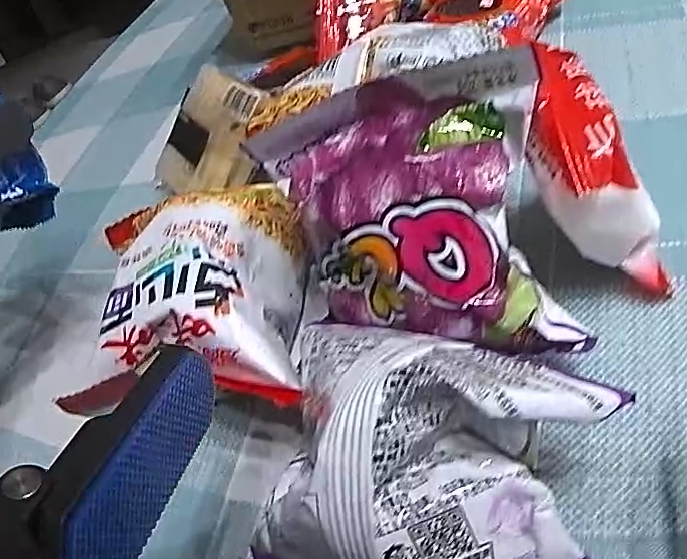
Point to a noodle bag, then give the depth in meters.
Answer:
(202, 282), 0.170 meters

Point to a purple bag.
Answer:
[425, 231]

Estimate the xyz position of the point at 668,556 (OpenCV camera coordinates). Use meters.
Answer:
(0.069, 0.067, 0.117)

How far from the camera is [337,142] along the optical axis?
0.168 metres

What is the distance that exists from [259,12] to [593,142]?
26.3cm

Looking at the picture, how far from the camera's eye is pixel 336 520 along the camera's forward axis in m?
0.113

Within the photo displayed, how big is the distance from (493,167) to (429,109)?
2.5 centimetres

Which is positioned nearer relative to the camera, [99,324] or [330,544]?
[330,544]

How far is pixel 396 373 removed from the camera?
0.380 feet

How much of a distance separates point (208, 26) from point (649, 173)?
1.258 ft

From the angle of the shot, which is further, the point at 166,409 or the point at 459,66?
the point at 459,66

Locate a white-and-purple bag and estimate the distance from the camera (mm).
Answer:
(435, 481), 117 mm

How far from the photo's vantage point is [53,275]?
0.306 metres

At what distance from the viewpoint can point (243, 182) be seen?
257 mm

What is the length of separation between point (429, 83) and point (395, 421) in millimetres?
86

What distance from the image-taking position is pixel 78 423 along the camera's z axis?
228mm

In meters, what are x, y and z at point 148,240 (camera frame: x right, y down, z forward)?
(-0.063, -0.011, 0.190)

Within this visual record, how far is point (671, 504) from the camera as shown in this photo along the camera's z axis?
12.4 cm

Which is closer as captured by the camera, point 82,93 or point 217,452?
point 217,452

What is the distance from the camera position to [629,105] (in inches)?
8.32
